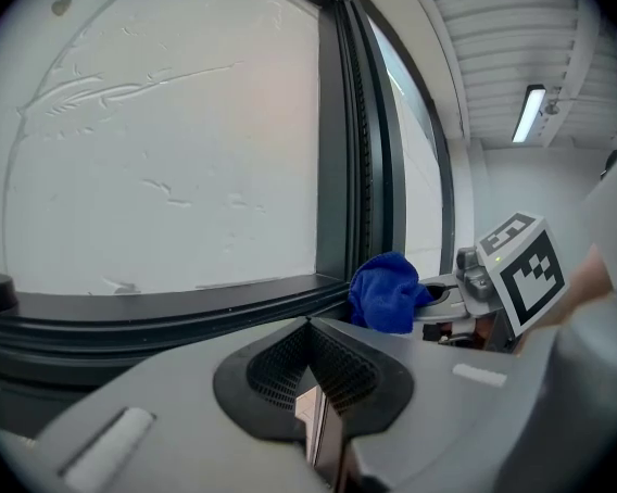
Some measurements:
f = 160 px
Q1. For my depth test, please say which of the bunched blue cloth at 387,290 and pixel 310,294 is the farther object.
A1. Pixel 310,294.

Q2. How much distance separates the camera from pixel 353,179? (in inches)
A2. 7.8 inches.

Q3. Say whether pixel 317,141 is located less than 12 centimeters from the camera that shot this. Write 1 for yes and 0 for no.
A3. 0

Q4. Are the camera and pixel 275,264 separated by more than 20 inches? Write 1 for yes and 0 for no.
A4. 0

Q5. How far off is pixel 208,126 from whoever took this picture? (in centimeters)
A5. 13.3 centimeters.

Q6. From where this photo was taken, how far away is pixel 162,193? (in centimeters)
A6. 11.6 centimeters.

